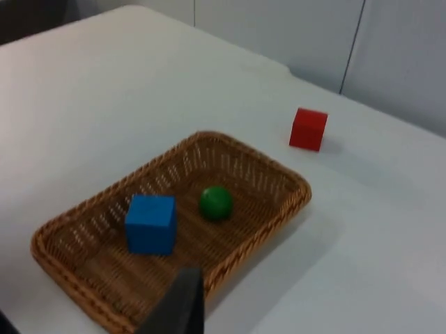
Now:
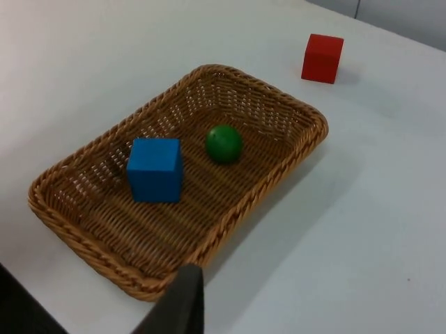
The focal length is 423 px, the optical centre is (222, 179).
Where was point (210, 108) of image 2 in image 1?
[205, 169]
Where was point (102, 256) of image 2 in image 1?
[95, 303]
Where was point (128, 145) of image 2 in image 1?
[127, 199]
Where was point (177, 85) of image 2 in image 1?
[175, 147]
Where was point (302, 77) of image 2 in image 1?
[290, 144]
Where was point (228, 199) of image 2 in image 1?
[217, 254]
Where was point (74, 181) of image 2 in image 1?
[74, 232]
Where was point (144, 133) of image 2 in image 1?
[142, 190]
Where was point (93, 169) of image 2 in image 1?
[93, 221]
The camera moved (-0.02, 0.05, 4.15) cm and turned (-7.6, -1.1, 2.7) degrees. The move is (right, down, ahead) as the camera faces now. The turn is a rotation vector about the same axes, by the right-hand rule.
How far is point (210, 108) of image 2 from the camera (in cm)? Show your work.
In image 1: (205, 169)
Lens distortion: small
With the camera's turn undone = (205, 169) rotated by (7.6, 1.1, -2.7) degrees = (211, 113)
Disparity in y = 113 - 108 = 5 px, too small to triangulate
Depth ≈ 56.9 cm
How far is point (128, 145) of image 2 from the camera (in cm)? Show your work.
In image 1: (127, 199)
Lens distortion: small
With the camera's turn undone = (127, 199) rotated by (7.6, 1.1, -2.7) degrees = (135, 147)
Disparity in x = 135 - 128 = 7 px, too small to triangulate
Depth ≈ 48.6 cm
